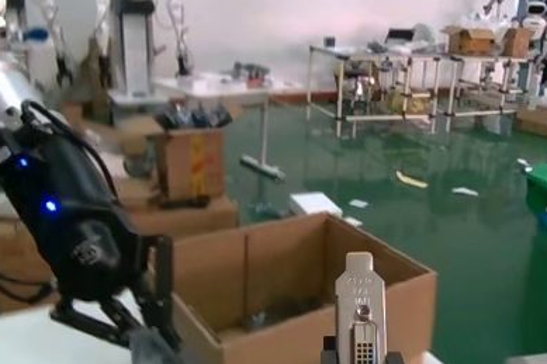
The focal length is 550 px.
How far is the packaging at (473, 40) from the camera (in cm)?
499.8
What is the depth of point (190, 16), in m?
5.260
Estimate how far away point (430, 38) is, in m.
5.229
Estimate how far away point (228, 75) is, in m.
3.523
